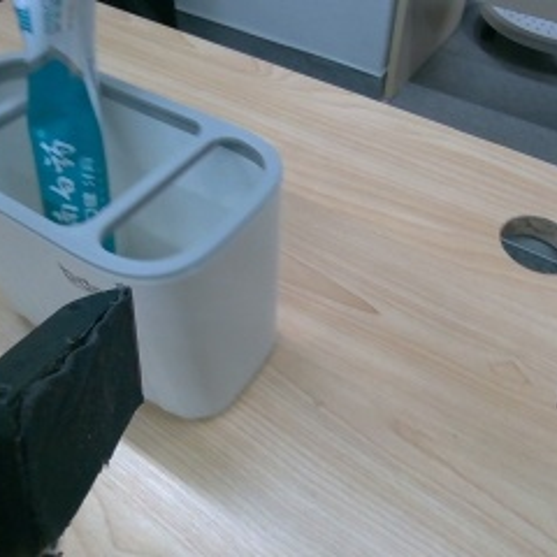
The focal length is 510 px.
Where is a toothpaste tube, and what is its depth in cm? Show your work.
Location: (70, 193)
Opposite edges: (27, 113), (99, 108)
Size in the image = √((99 - 27)² + (113 - 108)²) = 72 px
True size ≈ 2.6 cm
Depth = focal length · true size / size in the image = 510 · 2.6 / 72 = 18.4 cm
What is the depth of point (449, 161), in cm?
36.5
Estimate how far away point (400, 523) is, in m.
0.208
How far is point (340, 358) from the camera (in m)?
0.257
